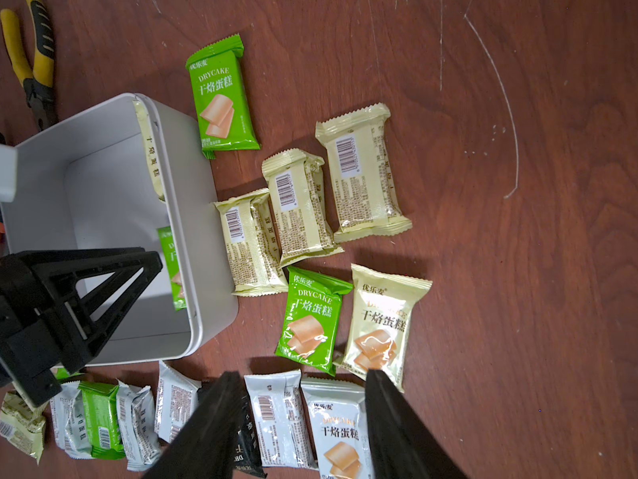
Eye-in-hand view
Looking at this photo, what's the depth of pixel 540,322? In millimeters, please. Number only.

186

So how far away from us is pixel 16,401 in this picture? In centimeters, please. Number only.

33

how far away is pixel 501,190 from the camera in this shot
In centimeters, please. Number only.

18

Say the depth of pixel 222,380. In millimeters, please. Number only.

86

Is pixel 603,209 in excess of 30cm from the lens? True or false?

False

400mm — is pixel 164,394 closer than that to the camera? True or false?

True

